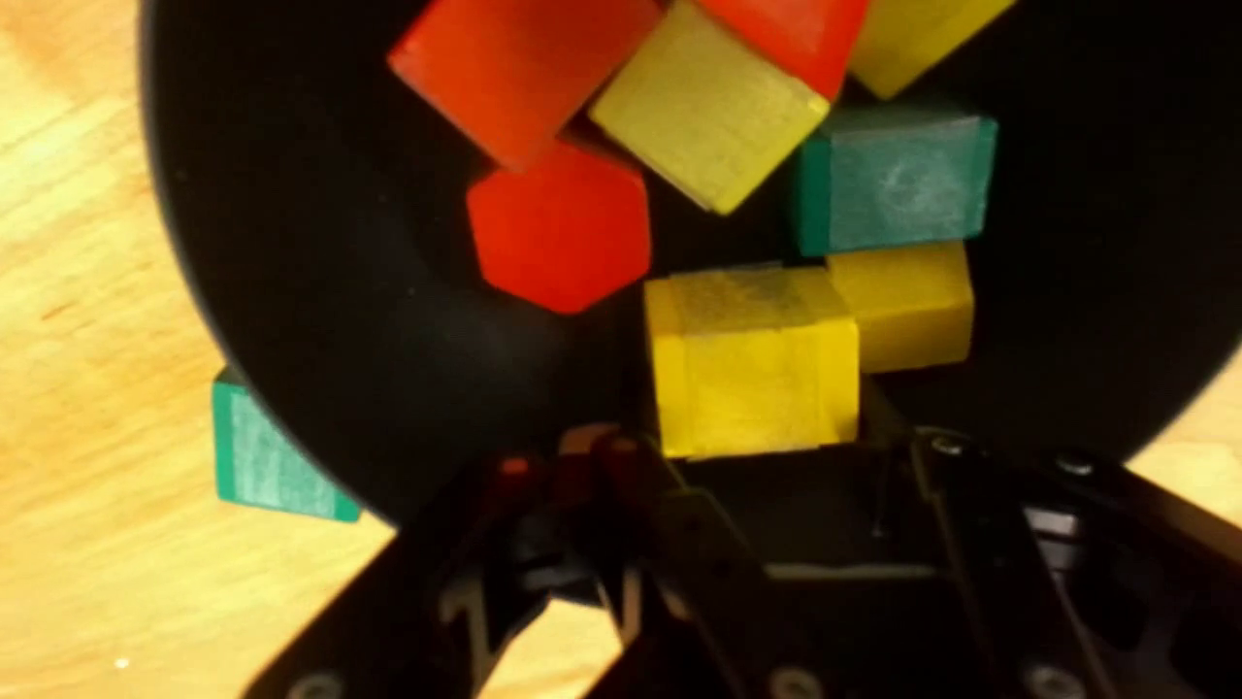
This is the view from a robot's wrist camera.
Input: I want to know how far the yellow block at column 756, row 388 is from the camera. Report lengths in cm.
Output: 14.0 centimeters
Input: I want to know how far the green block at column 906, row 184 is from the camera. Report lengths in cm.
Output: 13.8 centimeters
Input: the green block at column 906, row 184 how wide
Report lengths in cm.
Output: 3.8 centimeters
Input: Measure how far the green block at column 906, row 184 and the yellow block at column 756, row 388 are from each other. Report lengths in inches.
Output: 1.9 inches
